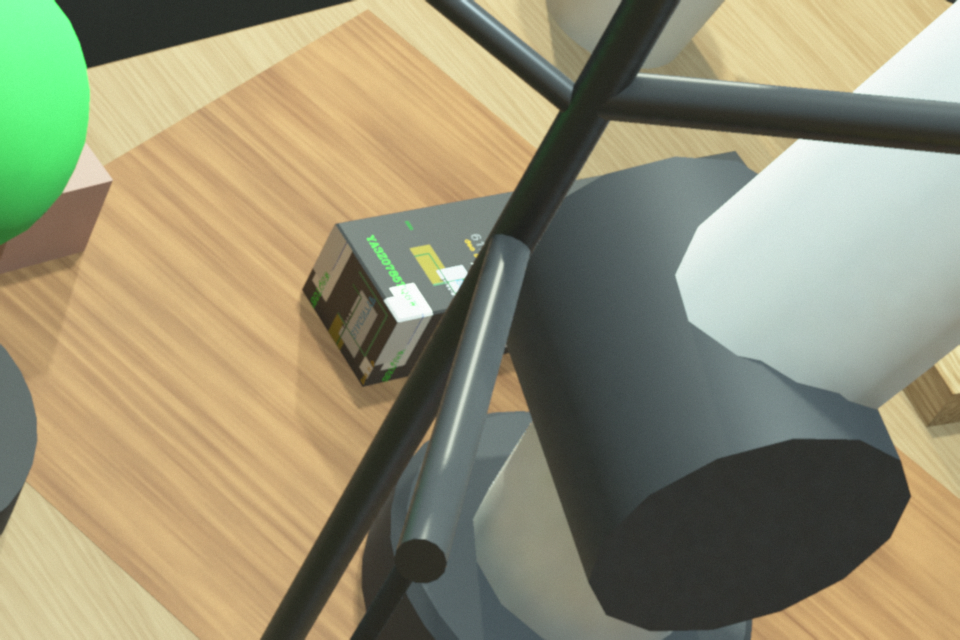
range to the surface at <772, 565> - 28.7 in
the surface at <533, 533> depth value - 29.8 in
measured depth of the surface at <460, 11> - 18.1 in
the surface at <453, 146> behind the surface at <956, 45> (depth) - 12.1 in
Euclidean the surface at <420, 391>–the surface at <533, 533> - 9.6 in
